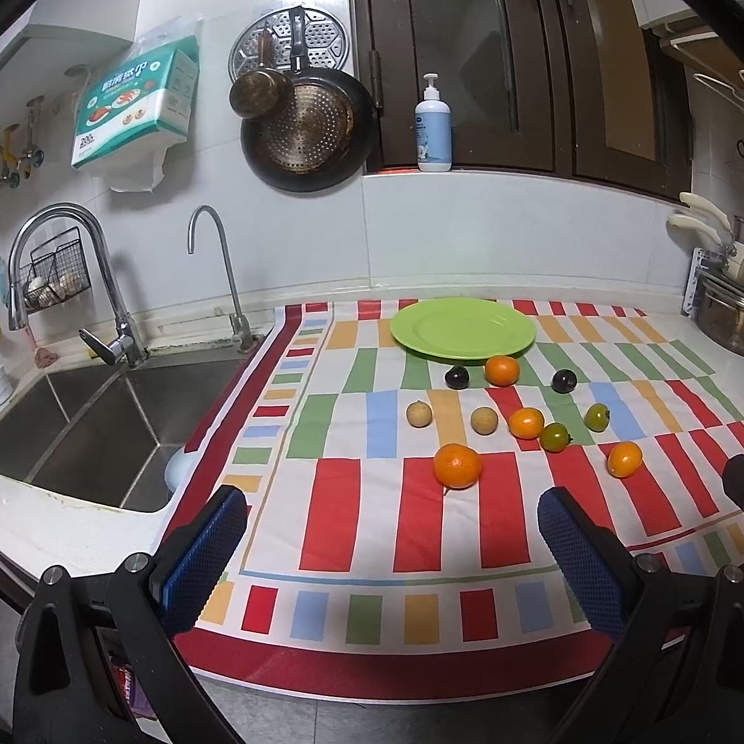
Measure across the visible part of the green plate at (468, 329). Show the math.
True size ≈ 22.0 cm
Opposite edges: (390, 329), (535, 329)
Apparent size = 535 − 390 = 145 px
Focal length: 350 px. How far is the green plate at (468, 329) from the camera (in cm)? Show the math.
Distance = focal length × true size / apparent size = 350 × 22.0 / 145 = 53.1 cm
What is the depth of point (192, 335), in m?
0.63
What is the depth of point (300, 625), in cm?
18.9
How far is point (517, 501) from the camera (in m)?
0.27
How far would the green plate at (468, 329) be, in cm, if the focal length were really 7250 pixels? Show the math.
Distance = focal length × true size / apparent size = 7250 × 22.0 / 145 = 1100.0 cm
